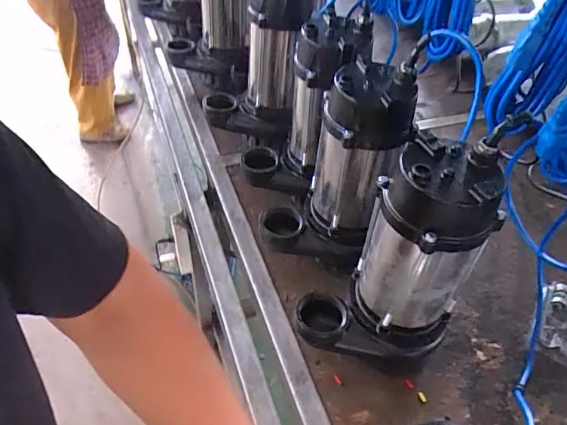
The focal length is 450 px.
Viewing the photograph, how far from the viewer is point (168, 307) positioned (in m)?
0.383

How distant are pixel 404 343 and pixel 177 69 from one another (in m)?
0.962

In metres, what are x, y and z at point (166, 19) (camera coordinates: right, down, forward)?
(-0.372, -0.613, 1.428)

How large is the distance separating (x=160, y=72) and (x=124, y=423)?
1.059m

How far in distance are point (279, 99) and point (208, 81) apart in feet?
0.826

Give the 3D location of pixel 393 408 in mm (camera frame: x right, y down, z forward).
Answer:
(159, 283, 648)

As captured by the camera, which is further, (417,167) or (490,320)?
(490,320)

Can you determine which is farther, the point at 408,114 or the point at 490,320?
the point at 490,320

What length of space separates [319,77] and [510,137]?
320mm

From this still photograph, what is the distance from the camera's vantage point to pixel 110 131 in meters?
2.372

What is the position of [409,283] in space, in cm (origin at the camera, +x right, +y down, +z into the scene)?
(15.5, 8.8, 55.4)

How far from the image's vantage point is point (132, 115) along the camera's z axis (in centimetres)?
262.7

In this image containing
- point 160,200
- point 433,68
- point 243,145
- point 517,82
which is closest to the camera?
point 517,82

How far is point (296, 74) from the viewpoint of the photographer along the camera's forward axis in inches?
29.46

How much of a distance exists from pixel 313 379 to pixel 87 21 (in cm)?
176.6

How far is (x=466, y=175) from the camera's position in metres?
0.484

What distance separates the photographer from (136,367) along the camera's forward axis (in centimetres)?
38.4

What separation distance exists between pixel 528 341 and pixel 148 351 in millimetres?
621

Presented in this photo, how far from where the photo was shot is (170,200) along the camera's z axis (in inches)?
86.17

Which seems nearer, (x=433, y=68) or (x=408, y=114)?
(x=408, y=114)

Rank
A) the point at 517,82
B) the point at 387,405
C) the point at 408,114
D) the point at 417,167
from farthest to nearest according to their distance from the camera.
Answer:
the point at 387,405 → the point at 408,114 → the point at 517,82 → the point at 417,167

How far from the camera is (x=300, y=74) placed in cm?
73.2

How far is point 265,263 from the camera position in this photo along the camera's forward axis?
79.0 cm
